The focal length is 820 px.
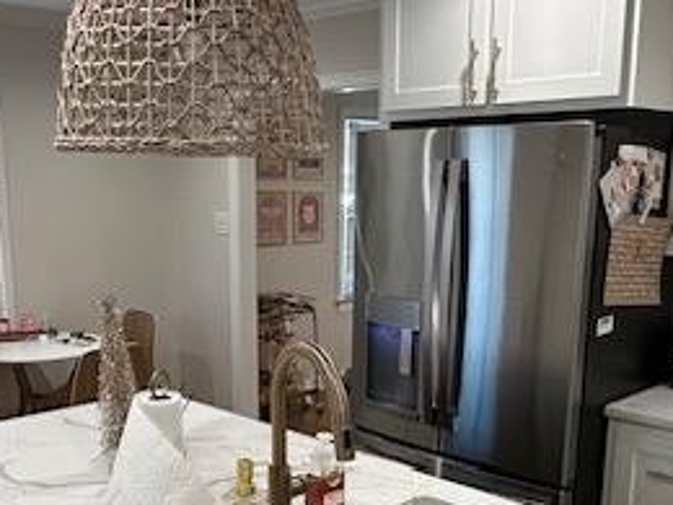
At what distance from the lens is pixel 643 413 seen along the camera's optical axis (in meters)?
2.42

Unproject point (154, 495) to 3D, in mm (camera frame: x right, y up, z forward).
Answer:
(-284, -379, 1230)

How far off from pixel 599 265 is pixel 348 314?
3826 mm

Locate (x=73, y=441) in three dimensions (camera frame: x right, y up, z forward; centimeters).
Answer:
(-68, -49, 206)

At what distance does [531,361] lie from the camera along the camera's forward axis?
2478 millimetres

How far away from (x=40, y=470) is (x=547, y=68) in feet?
6.08

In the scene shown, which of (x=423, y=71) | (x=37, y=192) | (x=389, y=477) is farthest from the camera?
(x=37, y=192)

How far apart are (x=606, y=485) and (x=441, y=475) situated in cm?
53

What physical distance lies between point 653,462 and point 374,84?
7.16ft

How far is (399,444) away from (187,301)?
7.83ft

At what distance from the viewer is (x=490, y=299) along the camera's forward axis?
257cm

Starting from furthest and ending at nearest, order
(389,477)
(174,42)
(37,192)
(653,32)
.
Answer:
(37,192)
(653,32)
(389,477)
(174,42)

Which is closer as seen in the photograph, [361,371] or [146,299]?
[361,371]

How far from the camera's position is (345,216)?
6128 millimetres

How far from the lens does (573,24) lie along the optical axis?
8.31 ft

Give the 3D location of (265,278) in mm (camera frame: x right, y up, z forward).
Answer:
(-492, -197, 5650)

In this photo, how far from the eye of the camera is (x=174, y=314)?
5.04 meters

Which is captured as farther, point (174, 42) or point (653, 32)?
point (653, 32)

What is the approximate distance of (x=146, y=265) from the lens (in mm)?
5039

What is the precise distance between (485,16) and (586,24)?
35 cm

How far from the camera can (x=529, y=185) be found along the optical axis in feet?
8.10

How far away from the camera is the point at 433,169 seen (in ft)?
8.83

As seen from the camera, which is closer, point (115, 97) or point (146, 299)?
point (115, 97)
